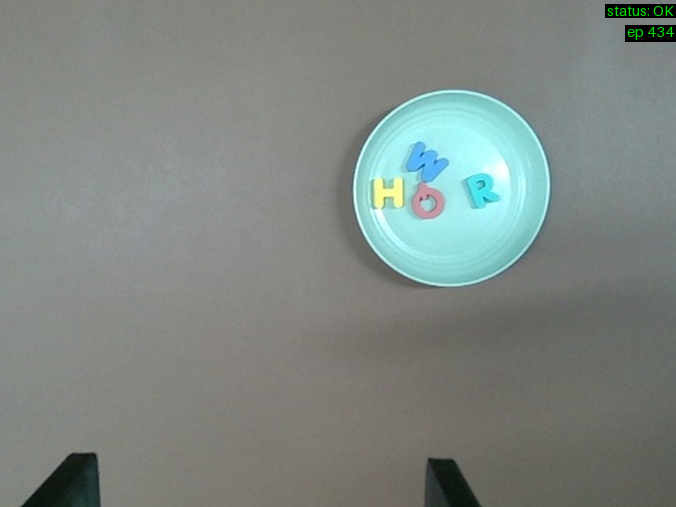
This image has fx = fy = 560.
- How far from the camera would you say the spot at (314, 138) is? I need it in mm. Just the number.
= 600
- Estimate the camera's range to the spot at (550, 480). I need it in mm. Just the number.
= 628
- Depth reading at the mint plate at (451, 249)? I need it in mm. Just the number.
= 603
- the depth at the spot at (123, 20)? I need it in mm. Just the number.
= 587
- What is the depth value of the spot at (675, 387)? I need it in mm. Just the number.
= 627
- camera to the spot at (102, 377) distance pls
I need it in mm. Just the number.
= 605
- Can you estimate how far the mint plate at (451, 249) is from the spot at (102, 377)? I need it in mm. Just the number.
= 413
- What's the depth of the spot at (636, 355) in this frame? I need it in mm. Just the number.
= 624
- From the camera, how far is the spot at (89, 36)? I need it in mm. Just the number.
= 587
